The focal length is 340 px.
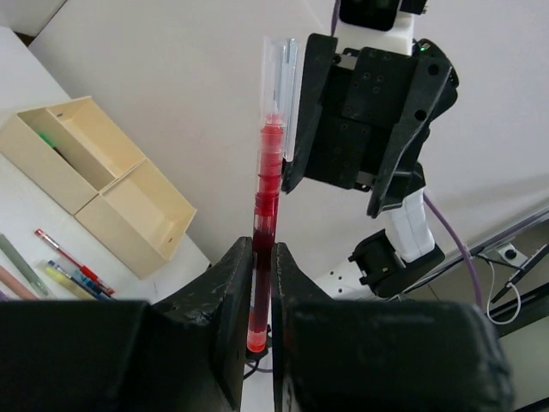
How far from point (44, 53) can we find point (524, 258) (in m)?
1.236

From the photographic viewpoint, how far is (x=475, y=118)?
29.26 inches

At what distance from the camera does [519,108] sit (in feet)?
2.388

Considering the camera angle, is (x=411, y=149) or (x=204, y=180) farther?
(x=204, y=180)

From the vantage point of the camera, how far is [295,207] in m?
0.865

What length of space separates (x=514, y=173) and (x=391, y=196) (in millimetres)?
720

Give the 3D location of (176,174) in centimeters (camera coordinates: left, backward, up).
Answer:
(25.3, -86.5, 8.8)

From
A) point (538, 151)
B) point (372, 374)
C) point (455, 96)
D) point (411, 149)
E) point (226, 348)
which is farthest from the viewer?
point (538, 151)

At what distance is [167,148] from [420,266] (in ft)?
2.097

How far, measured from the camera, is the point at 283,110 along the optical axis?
0.405 feet

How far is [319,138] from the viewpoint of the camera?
9.90 inches

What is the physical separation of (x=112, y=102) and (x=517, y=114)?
93.7cm

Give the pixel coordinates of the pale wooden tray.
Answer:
(94, 179)

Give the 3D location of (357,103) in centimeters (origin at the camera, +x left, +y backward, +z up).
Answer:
(-5.8, -23.8, 7.5)

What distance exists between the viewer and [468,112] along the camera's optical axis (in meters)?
0.741

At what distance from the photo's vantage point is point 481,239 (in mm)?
829

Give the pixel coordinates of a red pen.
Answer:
(268,172)

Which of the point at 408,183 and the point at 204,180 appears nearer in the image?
the point at 408,183

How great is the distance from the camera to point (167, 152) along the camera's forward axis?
848mm
